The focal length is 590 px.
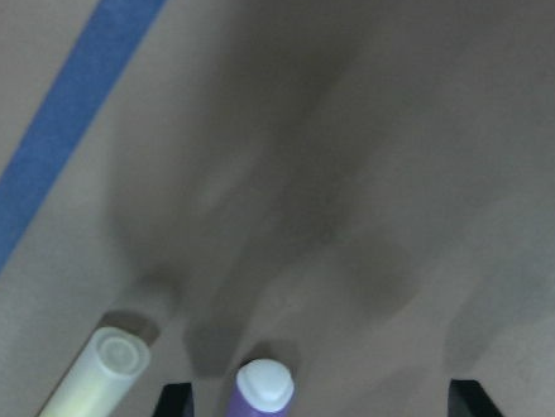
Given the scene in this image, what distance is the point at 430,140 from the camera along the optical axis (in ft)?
0.415

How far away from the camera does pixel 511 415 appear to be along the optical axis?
0.178m

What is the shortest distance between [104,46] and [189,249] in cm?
5.1

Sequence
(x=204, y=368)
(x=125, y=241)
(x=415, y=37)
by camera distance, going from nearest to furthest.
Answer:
(x=415, y=37) → (x=125, y=241) → (x=204, y=368)

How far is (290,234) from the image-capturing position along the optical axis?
13.8 cm

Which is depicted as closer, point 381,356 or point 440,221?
point 440,221

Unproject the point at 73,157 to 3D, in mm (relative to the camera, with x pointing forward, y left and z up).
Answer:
(124, 43, 11)

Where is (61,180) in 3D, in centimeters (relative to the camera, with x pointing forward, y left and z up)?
(12.7, 4.7, 0.6)

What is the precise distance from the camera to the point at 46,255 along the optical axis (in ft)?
0.451

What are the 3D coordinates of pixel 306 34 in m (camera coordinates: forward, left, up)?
(0.113, -0.006, 0.034)

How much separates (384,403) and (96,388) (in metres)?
0.082

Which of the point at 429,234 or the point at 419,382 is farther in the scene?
the point at 419,382

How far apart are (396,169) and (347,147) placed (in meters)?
0.013

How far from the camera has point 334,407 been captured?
0.565 feet

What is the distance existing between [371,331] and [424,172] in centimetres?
4.9

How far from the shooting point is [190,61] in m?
0.114

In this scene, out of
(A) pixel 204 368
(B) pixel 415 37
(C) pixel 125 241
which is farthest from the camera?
(A) pixel 204 368

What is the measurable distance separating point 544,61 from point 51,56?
9.8 cm

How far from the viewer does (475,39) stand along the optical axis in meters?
0.115

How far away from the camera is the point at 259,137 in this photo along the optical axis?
0.124 metres

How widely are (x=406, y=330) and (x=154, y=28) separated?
0.326 feet

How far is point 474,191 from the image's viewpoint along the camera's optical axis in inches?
5.28

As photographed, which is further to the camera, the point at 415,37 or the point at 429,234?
the point at 429,234
